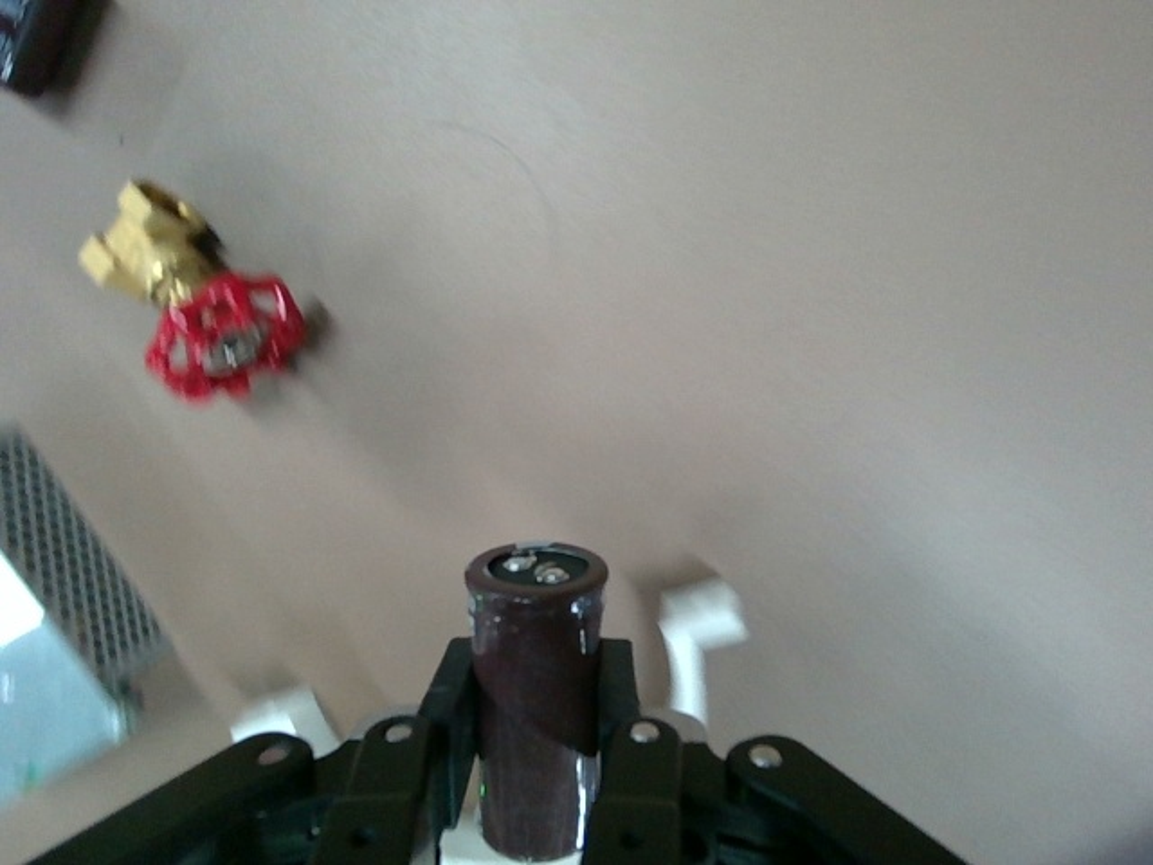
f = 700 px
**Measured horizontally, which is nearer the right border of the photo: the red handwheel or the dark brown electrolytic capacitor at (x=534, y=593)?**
the dark brown electrolytic capacitor

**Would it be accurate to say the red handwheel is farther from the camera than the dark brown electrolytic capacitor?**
yes

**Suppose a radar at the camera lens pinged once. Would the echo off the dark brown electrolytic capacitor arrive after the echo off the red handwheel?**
no

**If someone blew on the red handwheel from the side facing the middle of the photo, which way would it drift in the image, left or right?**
left

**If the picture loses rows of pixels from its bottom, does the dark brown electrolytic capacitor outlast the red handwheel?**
no

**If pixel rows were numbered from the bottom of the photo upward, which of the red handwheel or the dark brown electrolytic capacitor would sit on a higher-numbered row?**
the red handwheel

